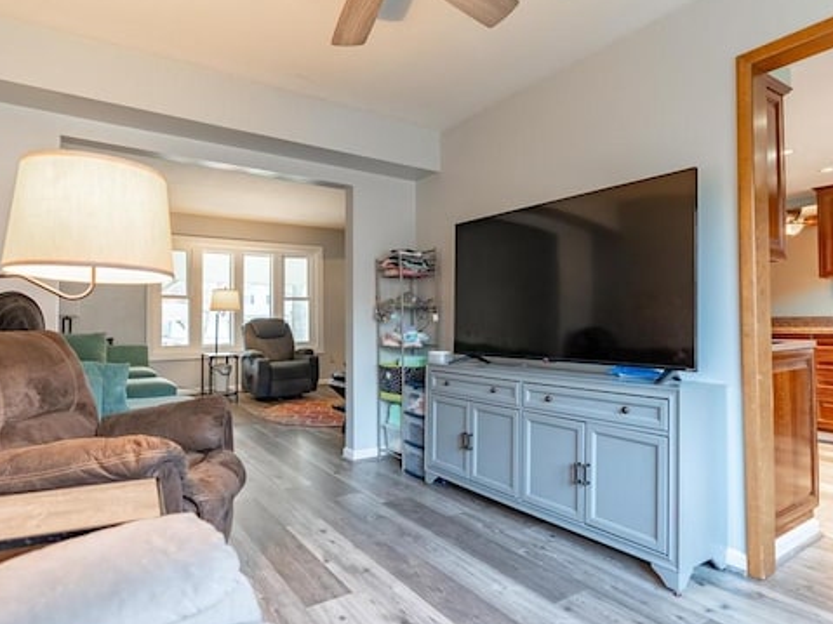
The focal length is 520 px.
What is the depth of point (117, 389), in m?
2.754
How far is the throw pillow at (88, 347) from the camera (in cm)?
344.5
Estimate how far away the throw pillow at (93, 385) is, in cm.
268.4
